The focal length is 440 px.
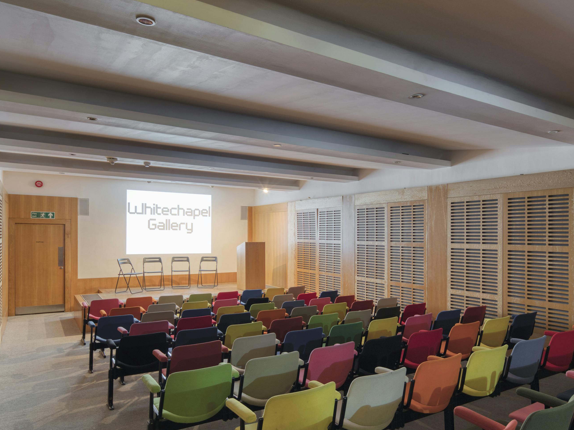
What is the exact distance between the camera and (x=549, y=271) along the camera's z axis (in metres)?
6.11

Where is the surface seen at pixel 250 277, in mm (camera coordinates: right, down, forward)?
(-927, 1678, 11670)

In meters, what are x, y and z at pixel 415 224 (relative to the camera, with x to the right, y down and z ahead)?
(2.57, 0.20, 8.46)

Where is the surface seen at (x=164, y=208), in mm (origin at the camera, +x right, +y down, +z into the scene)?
(-3629, -168, 13568)

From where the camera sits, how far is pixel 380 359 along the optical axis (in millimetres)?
4073

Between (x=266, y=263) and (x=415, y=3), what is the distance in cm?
1136

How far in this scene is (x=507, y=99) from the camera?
4012mm

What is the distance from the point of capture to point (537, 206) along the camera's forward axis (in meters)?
6.33

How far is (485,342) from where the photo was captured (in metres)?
4.76

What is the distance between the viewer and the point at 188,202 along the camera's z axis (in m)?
13.9

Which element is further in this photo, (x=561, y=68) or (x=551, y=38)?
(x=561, y=68)

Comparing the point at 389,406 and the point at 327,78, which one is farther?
the point at 327,78

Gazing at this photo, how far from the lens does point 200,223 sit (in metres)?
14.1

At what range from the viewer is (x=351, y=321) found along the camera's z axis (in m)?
5.24

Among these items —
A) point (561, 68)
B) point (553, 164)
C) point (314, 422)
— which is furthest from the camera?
point (553, 164)

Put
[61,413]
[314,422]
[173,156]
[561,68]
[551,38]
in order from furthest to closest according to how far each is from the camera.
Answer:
[173,156], [61,413], [561,68], [551,38], [314,422]

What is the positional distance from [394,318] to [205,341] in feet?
7.40

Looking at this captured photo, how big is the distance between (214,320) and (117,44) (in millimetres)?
3936

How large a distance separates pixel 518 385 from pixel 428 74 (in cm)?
304

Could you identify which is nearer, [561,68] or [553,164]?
[561,68]

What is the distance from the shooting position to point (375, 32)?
3.24 meters

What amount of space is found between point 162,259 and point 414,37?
460 inches

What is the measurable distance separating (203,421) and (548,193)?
5709 millimetres
